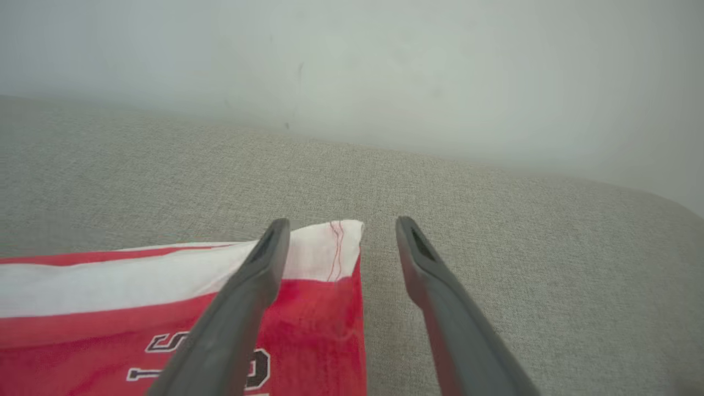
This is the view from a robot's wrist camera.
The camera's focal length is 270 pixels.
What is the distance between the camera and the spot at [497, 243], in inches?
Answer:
Roughly 7.8 inches.
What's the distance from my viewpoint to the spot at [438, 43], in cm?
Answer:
Close to 30.9 centimetres.
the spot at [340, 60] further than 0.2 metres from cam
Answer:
yes
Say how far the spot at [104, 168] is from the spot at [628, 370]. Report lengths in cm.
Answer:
Close to 40.2 centimetres.
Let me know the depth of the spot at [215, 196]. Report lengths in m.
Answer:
Roughly 0.209 metres from the viewpoint.
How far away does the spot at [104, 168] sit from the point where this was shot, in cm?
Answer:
Close to 22.0 centimetres.
